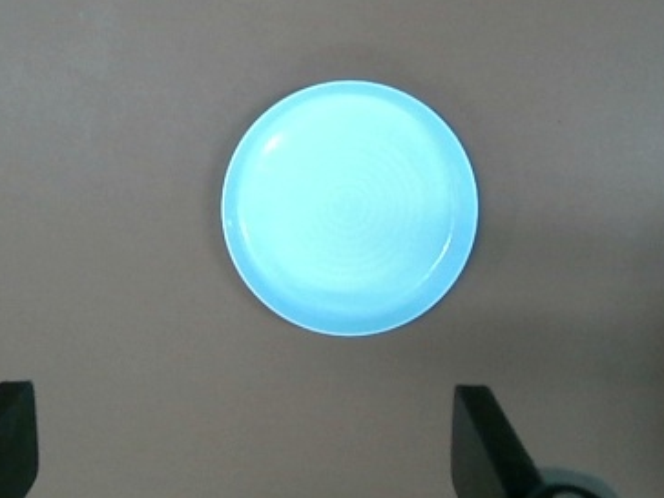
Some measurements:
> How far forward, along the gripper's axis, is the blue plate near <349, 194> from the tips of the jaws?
36.4 centimetres
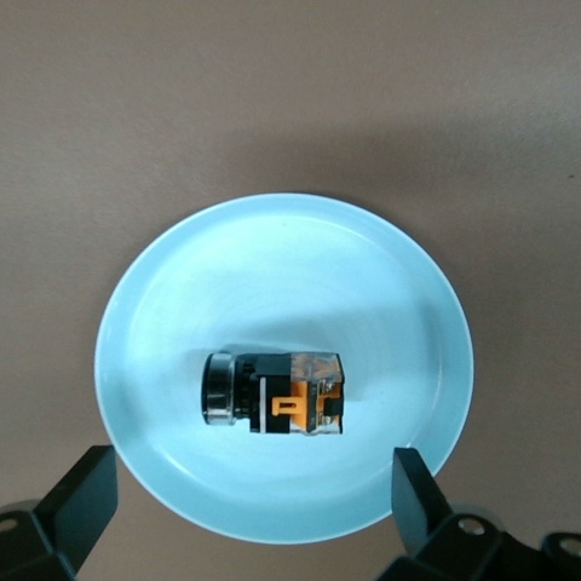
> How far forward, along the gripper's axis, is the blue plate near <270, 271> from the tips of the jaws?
7.1 centimetres
